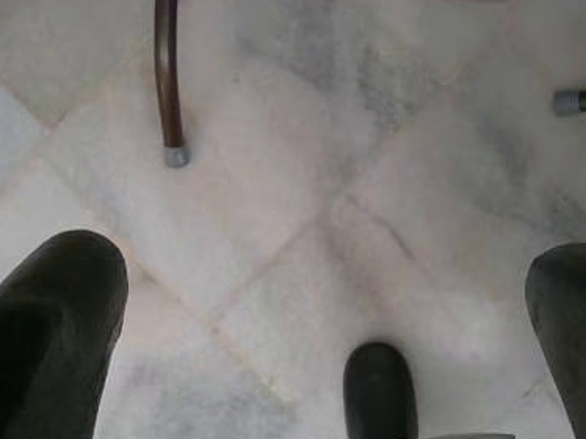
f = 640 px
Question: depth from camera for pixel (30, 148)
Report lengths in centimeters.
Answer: 67.9

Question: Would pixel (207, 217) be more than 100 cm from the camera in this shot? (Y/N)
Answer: N

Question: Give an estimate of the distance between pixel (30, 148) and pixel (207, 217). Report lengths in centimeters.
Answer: 20.6

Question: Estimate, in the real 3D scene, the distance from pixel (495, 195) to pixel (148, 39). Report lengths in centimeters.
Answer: 39.8

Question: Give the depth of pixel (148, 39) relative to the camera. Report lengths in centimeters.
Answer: 68.3

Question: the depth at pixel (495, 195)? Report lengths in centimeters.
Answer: 65.4

